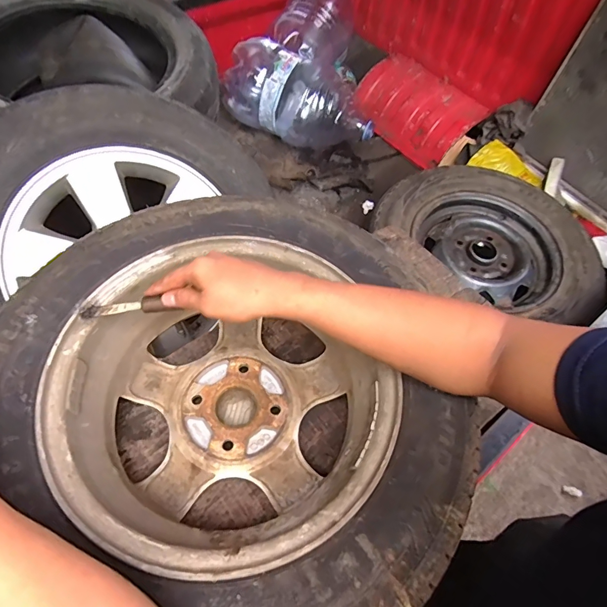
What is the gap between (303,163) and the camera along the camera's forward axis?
1.206 meters

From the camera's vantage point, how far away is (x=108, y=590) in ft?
0.876

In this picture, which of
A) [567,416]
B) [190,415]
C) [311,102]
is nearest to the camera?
[567,416]

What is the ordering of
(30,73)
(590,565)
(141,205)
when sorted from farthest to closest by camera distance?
(30,73) → (141,205) → (590,565)

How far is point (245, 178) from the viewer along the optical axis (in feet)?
2.342

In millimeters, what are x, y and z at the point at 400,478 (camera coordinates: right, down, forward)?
(87, 158, 364)

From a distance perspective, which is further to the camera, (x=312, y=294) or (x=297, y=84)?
(x=297, y=84)

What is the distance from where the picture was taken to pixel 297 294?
14.83 inches

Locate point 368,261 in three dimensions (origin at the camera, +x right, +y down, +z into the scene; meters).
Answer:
(0.079, -0.051, 0.490)

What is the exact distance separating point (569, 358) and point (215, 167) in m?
0.581

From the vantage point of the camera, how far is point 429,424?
0.387 meters

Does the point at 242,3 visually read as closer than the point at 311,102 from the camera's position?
No

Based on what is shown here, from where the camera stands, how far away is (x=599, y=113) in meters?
0.973

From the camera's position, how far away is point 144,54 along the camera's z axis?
101.2 centimetres

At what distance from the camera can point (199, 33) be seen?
90.8 centimetres

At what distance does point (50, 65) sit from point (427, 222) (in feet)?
3.140

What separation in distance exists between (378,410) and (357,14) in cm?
149.6

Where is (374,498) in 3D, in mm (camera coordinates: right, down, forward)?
(63, 173, 360)

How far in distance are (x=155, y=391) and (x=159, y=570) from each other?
0.786 feet

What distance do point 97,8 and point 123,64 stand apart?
19.3 centimetres

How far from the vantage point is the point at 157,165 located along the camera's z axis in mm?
660

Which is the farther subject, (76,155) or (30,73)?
(30,73)

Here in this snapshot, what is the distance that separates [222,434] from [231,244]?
235 mm
